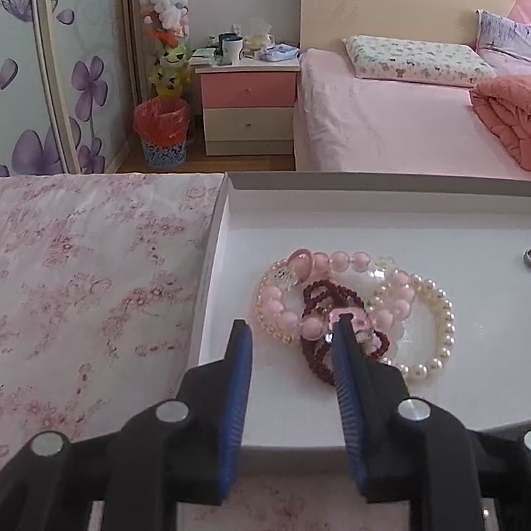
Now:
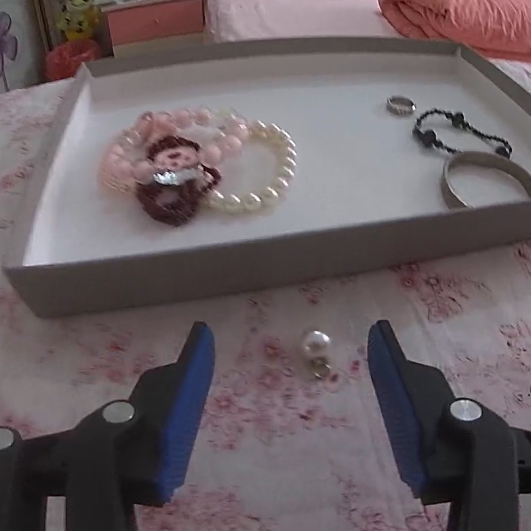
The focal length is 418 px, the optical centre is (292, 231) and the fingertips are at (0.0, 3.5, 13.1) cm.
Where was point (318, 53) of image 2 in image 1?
[462, 193]
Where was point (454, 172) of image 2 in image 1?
out of view
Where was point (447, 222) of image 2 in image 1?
out of view
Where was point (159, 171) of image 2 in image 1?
[330, 331]
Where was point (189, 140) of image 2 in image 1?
[349, 289]
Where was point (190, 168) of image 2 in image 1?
[363, 332]
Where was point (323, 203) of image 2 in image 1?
[478, 373]
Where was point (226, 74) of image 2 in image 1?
[371, 205]
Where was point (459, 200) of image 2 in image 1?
out of view
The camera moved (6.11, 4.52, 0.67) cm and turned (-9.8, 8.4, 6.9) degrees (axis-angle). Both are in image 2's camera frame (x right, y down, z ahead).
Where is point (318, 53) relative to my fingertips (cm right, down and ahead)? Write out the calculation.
Match in image 1: (462, 193)
Lens distortion: too large to triangulate
Estimated depth ≈ 32.0 cm
Right of the camera ≈ 2.2 cm
Down from the camera ≈ -14.6 cm
From the fingertips = (right, down, depth) − fingertips = (2.2, -14.6, 32.0) − (0.0, 3.5, 13.1) = (2.2, -18.1, 18.9) cm
Between the fingers? no
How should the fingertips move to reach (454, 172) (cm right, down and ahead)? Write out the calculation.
Match in image 1: out of view, so can't triangulate
Estimated depth ≈ 24.3 cm
Right of the camera ≈ 10.0 cm
Down from the camera ≈ -3.6 cm
From the fingertips = (right, down, depth) − fingertips = (10.0, -3.6, 24.3) − (0.0, 3.5, 13.1) = (10.0, -7.1, 11.2) cm
Between the fingers? no
